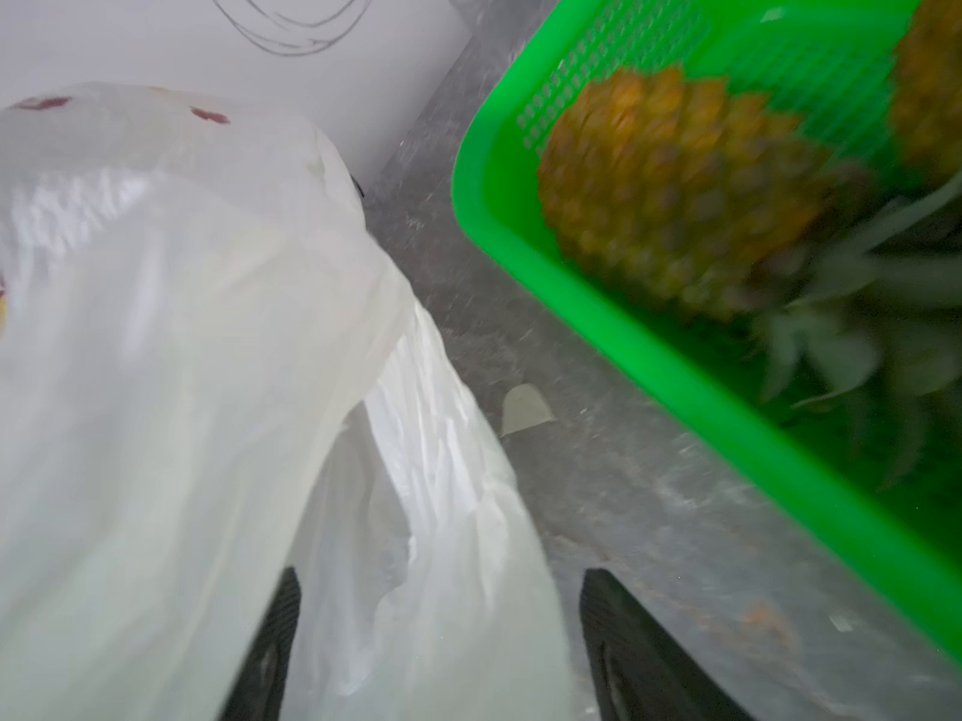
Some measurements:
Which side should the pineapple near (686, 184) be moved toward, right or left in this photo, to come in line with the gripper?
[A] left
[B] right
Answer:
[A] left
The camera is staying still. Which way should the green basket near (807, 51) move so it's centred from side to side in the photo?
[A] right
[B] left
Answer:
[B] left
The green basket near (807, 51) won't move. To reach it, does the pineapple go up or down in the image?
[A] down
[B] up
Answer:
[B] up
